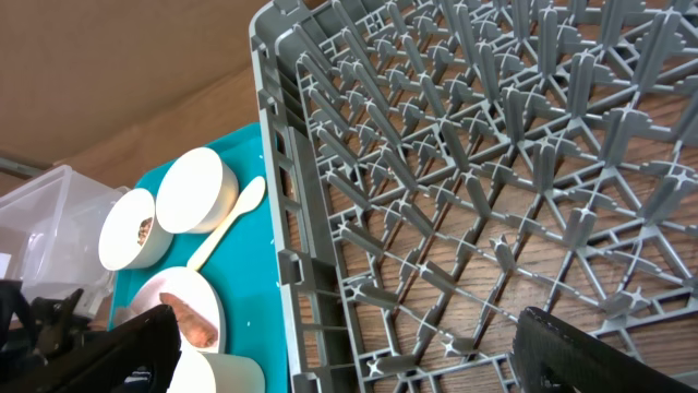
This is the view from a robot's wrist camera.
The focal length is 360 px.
Q: Would you say the white bowl seen at (197, 192) is wider than 0.2 metres?
A: nope
Q: Range to the white bowl seen at (197, 192)? In metres, please.
A: 0.462
